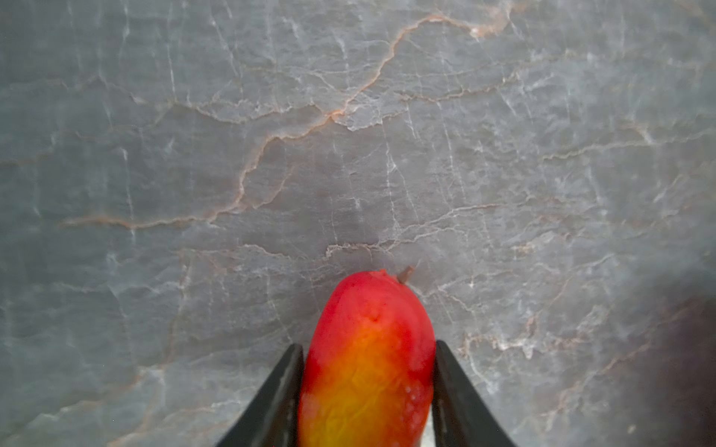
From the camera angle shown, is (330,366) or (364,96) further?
(364,96)

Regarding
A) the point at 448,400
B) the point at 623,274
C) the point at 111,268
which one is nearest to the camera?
the point at 448,400

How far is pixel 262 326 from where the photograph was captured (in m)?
0.12

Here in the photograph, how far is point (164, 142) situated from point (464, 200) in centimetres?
15.5

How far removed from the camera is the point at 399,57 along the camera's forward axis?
0.14 meters

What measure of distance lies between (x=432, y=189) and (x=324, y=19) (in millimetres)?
107

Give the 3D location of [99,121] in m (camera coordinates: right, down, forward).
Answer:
(-0.127, -0.044, 0.121)

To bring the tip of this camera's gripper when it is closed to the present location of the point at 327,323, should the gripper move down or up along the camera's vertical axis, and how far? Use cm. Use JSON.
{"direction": "up", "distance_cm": 1.9}

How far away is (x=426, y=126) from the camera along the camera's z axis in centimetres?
13.7

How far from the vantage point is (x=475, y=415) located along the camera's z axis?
6.0 cm

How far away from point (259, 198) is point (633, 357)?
20.9cm

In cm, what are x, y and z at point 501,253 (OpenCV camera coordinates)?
(7.4, 1.7, 13.2)

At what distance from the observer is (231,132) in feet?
0.42

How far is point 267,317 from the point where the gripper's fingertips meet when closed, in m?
0.05

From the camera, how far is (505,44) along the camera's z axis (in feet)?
0.49

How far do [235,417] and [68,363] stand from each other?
0.242 ft

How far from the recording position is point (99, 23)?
0.13 m

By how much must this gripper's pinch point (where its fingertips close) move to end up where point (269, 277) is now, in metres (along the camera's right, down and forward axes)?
(-0.043, -0.024, 0.025)

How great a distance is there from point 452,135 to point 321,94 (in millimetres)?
74

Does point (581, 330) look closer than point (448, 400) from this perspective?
No

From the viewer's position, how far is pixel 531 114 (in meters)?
0.14

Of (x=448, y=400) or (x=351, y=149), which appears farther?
(x=351, y=149)

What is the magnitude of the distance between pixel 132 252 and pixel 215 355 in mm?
59

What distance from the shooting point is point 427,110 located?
0.14 meters

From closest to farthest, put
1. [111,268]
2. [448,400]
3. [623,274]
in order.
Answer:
[448,400] < [111,268] < [623,274]

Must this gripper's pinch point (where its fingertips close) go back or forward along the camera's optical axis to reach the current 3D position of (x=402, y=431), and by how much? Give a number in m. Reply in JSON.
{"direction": "back", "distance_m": 0.028}

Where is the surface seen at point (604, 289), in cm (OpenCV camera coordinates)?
(13.2, 3.7, 13.5)
